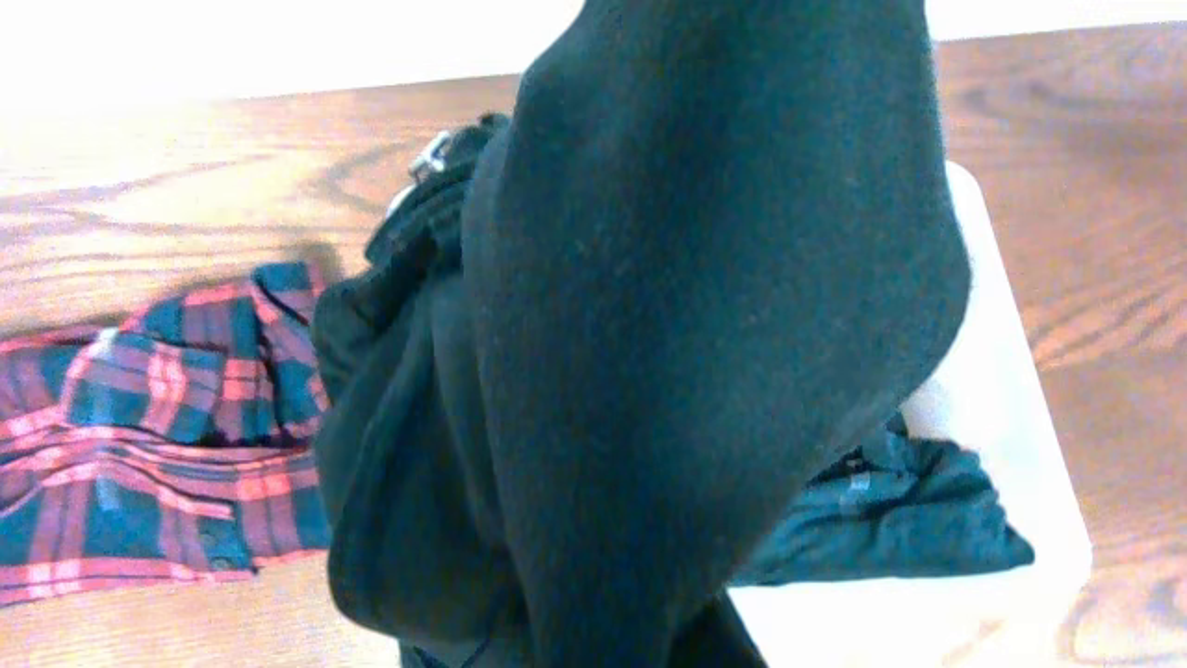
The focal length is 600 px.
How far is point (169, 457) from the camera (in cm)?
37.7
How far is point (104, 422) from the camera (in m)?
0.394
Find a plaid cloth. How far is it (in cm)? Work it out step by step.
Location: (162, 409)
Endpoints: (146, 310), (176, 581)
Apparent size = √((176 - 146)² + (581 - 310)²) = 273 px
Physical size ≈ 18.4 cm
Depth = focal length × physical size / apparent size = 600 × 18.4 / 273 = 40.4 cm
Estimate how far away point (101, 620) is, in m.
0.402
